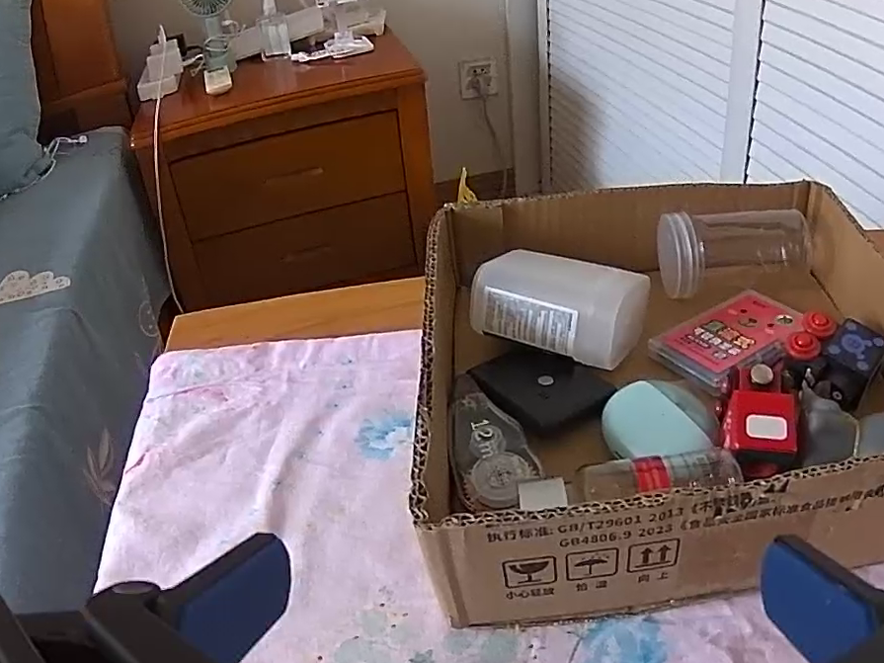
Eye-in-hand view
If an object sitting exactly at the photo's centre swapped places with the red toy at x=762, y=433, which way would the red toy move, right or left? Answer: left
Suppose the red toy gets bumped rightward in the photo. Does that move it toward the centre? Answer: no
Reading the image from its top edge downward, does the red toy come after the white plastic bottle at x=536, y=298? Answer: yes
